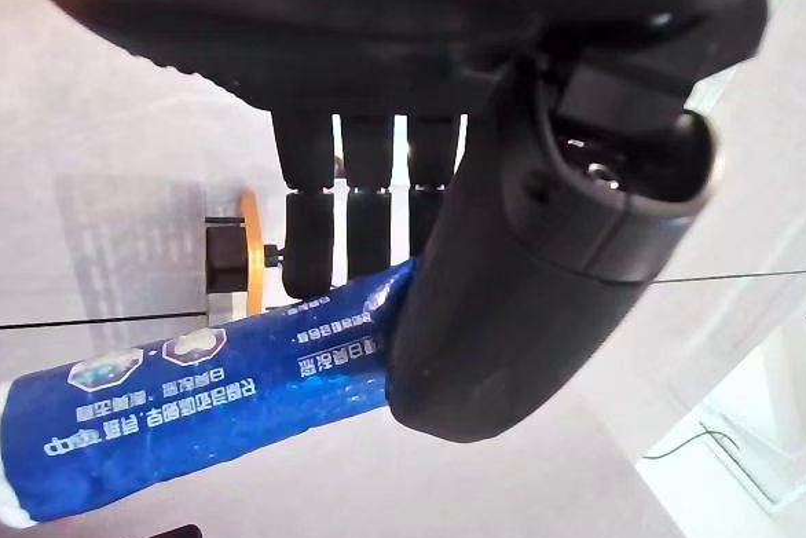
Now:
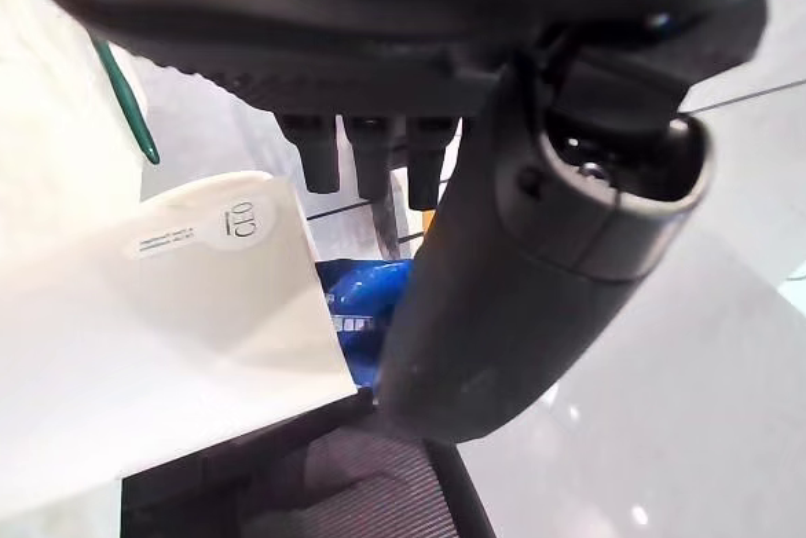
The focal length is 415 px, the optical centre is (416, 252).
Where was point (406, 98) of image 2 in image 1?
on the gripper
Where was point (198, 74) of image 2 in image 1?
on the gripper
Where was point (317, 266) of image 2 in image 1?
moved
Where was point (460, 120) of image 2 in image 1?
on the gripper
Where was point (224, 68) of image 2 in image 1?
on the gripper
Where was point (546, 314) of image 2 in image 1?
moved
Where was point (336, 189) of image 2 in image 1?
moved
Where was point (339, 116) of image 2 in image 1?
on the gripper
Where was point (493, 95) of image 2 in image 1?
on the gripper
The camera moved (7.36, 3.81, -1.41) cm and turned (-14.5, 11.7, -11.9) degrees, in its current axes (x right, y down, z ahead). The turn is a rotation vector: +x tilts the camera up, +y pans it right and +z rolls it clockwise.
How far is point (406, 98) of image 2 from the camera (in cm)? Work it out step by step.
Same point in image 1: it moves with the camera, so can't triangulate
Depth: about 7.2 cm
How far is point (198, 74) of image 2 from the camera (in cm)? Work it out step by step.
Same point in image 1: it moves with the camera, so can't triangulate
Depth: about 5.3 cm
